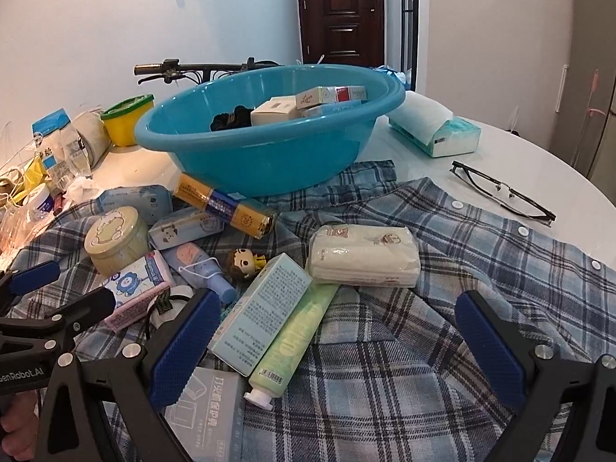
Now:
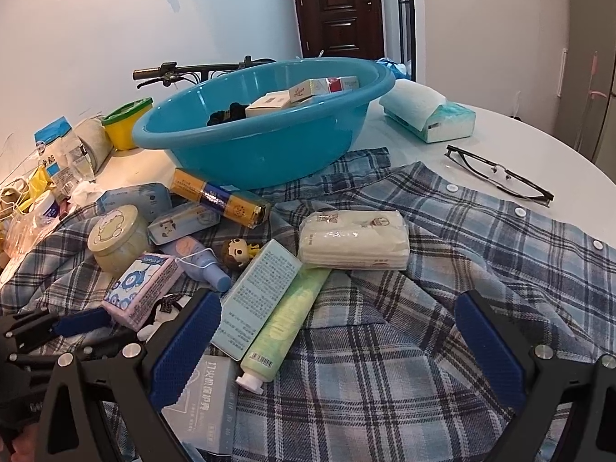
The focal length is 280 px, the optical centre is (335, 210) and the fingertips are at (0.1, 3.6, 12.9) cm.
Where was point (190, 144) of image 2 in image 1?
[196, 149]
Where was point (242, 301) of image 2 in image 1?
[252, 317]
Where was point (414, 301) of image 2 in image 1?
[423, 319]
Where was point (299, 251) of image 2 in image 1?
[308, 265]
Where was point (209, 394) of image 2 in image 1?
[217, 410]
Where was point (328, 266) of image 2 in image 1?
[338, 282]
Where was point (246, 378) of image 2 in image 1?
[255, 394]
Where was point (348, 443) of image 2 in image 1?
[358, 458]
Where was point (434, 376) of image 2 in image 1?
[443, 393]
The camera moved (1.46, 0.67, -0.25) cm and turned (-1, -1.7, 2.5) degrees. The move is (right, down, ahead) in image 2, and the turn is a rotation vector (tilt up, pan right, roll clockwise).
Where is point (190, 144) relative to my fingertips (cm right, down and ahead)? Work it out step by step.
Same point in image 1: (196, 149)
Lens distortion: too large to triangulate
Estimated depth ≈ 20.3 cm
Right of the camera ≈ -11.9 cm
Down from the camera ≈ -5.4 cm
Offset = (right, down, depth) − fingertips = (-11.9, -5.4, 20.3) − (0.1, 3.6, 12.9) = (-12.0, -9.0, 7.4) cm
Between the fingers? no
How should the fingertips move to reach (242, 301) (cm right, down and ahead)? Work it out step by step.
Same point in image 1: (252, 317)
Lens distortion: small
With the camera's turn undone = (252, 317) rotated by (1, 1.7, -2.5) degrees = (266, 314)
Shift in x = 266 − 242 = 24 px
Pixels from centre = 266 − 335 = -69 px
Depth = (focal length × move right − pixels from centre × move ahead) / shift = (280 × 1.46 − (-69) × (-0.25)) / 24 = (408.8 − 17.25) / 24 = 391.55 / 24 = 16.3 cm
Right of the camera ≈ -5.9 cm
Down from the camera ≈ 5.8 cm
Offset = (right, down, depth) − fingertips = (-5.9, 5.8, 16.3) − (0.1, 3.6, 12.9) = (-6.0, 2.2, 3.4) cm
Between the fingers? no
